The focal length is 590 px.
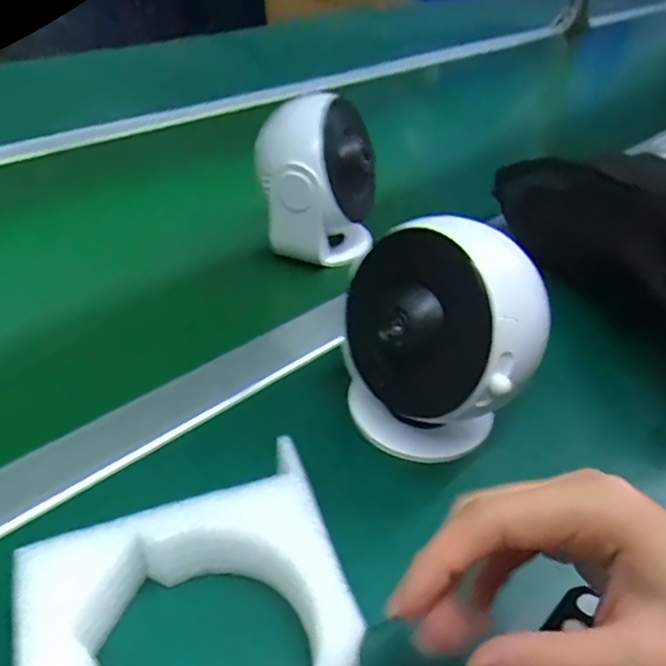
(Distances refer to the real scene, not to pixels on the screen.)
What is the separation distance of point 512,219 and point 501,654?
52.3cm

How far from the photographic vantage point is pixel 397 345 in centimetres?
29.6

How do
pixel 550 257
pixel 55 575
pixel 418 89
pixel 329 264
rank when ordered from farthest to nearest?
pixel 418 89 > pixel 550 257 > pixel 329 264 > pixel 55 575

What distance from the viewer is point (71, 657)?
215 mm

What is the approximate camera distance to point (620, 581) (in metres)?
0.168

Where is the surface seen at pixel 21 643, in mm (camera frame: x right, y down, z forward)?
(-112, 111, 213)

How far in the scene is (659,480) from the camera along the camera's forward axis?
39.9 centimetres

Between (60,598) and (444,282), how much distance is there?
0.683ft

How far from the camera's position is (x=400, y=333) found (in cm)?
29.5

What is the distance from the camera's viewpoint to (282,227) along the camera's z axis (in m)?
0.458

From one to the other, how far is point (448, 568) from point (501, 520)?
2.1cm

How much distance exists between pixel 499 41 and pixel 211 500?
1.441 metres

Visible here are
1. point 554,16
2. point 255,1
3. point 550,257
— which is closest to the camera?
point 550,257

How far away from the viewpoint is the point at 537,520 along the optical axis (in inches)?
6.78

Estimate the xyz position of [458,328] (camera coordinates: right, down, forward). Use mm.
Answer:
(59, -2, 278)

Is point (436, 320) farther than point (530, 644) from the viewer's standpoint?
Yes

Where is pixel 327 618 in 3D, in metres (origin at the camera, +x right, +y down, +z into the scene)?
(-0.002, 0.110, 0.230)

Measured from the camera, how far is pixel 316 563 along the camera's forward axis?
0.807ft

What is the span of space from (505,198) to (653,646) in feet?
1.696

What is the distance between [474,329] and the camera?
0.894 ft

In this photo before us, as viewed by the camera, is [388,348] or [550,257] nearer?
[388,348]

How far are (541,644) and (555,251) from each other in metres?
0.490

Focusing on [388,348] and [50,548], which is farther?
[388,348]
